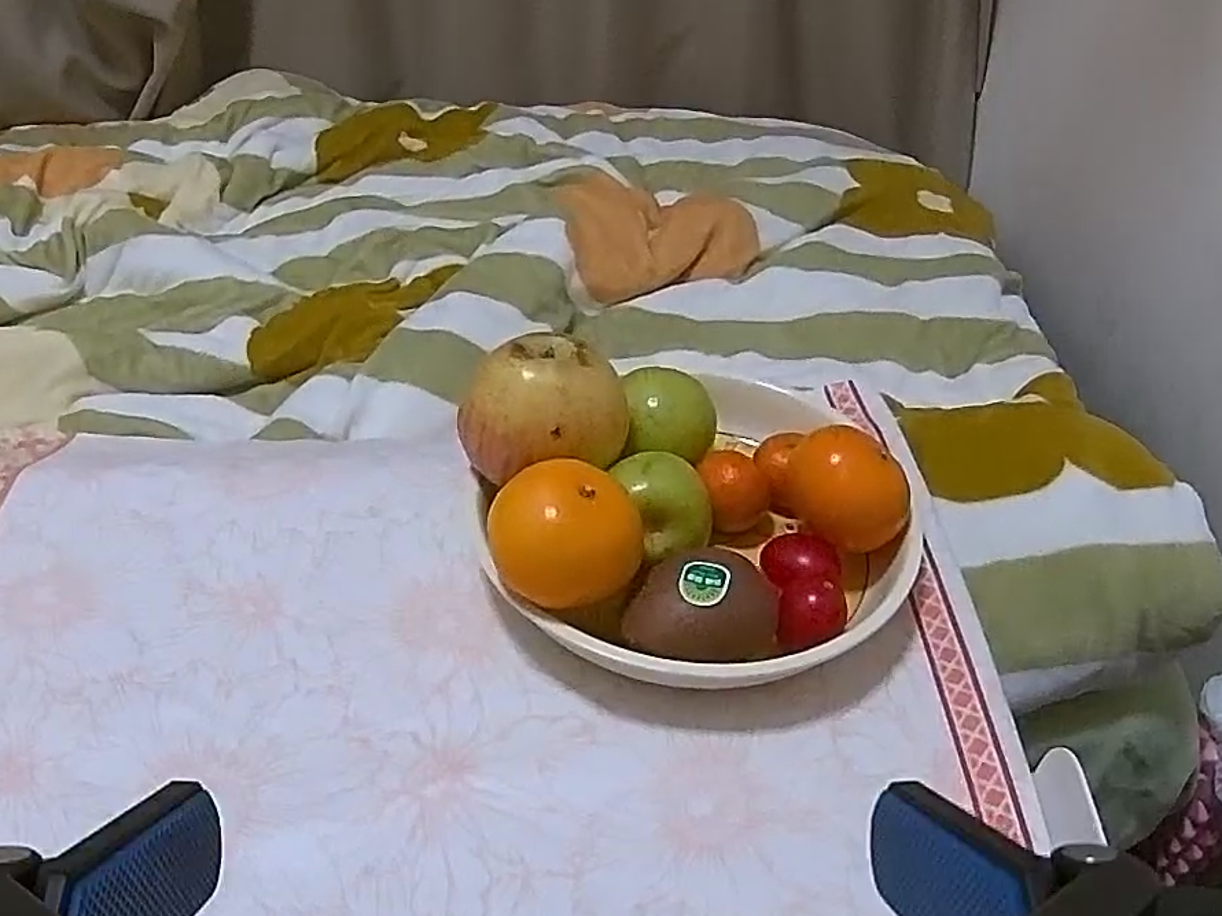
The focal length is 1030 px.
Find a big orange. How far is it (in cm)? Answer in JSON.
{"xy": [565, 532], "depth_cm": 38.2}
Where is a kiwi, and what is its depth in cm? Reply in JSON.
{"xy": [702, 606], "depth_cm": 38.6}
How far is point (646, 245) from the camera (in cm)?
102.2
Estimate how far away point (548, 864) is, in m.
0.359
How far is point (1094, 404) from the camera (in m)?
1.108
